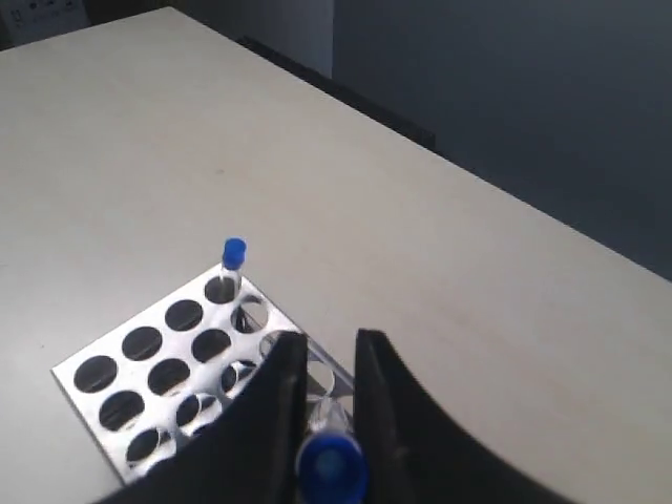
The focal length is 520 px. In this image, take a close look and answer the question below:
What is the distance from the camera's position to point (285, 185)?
0.51m

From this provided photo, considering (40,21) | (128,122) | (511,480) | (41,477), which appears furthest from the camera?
(40,21)

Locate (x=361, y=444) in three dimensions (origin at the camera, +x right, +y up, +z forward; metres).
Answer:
(0.005, -0.042, 0.102)

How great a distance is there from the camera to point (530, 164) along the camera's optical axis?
78.2cm

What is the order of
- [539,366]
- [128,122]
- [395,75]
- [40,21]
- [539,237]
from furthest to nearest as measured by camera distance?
[40,21], [395,75], [128,122], [539,237], [539,366]

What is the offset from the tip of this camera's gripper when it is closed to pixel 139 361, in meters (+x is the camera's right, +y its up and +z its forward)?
(-0.100, -0.036, 0.149)

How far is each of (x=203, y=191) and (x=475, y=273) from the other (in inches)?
10.39

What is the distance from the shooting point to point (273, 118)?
23.72 inches

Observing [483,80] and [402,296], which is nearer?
[402,296]

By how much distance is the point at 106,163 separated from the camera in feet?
1.72

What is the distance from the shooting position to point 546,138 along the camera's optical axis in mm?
741

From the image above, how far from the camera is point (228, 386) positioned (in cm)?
26.6

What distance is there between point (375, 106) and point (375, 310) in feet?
2.09

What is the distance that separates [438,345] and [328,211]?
0.17 m

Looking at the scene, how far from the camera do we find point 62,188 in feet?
1.62

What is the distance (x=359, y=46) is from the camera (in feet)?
3.15

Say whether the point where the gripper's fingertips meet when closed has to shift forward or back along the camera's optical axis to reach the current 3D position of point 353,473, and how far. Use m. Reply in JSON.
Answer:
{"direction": "back", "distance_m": 0.034}

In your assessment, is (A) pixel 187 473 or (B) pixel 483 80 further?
(B) pixel 483 80

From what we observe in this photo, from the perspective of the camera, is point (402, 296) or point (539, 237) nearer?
point (402, 296)

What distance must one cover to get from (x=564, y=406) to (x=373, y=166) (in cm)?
28.9

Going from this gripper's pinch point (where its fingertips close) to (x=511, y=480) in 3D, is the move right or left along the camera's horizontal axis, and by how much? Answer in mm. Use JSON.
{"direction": "right", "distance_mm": 22}

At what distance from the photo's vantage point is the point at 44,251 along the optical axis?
433 mm

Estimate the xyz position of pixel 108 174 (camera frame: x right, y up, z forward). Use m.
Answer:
(-0.222, 0.055, 0.511)

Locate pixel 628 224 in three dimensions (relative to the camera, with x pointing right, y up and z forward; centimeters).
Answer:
(39.7, 0.9, 70.8)

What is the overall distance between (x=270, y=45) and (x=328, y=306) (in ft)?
3.04

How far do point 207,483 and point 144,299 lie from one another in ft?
1.20

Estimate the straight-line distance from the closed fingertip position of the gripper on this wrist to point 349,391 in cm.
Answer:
15.0
